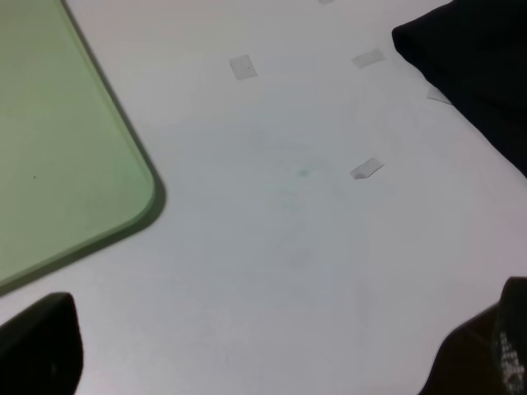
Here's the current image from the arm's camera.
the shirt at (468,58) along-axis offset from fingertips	369 millimetres
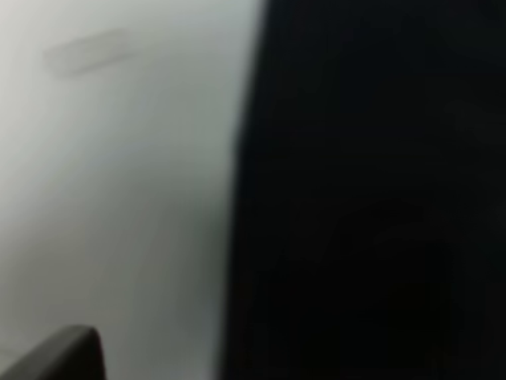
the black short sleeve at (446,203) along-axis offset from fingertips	147 millimetres
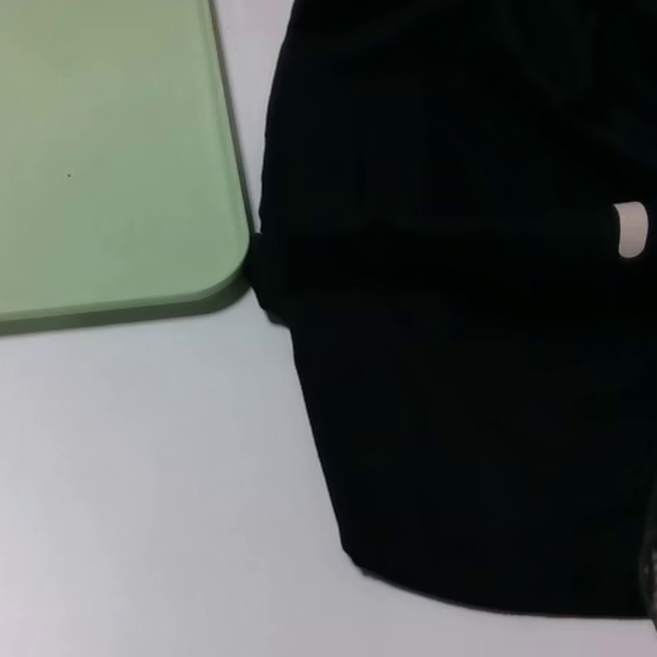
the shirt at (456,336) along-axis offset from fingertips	269 millimetres
